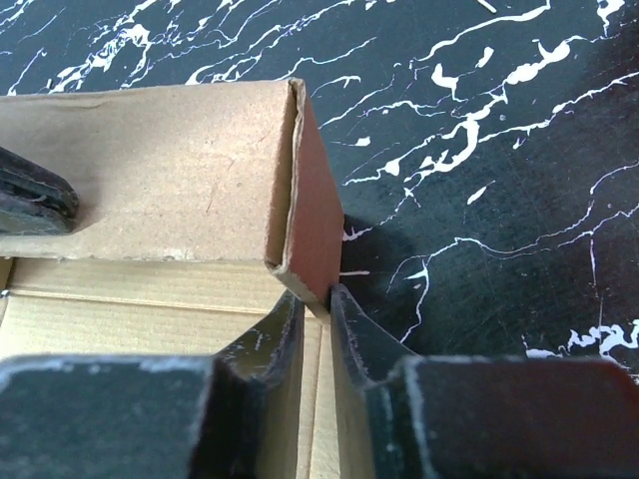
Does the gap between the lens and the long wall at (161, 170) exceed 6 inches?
No.
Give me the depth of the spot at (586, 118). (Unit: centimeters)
About 15.9 centimeters.
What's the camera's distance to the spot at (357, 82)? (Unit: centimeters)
About 20.1 centimeters.
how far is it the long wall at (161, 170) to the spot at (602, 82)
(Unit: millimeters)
About 175 millimeters.
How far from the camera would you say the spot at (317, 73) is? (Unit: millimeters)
About 211 millimeters.
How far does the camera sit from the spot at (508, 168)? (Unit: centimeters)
About 16.4 centimeters.
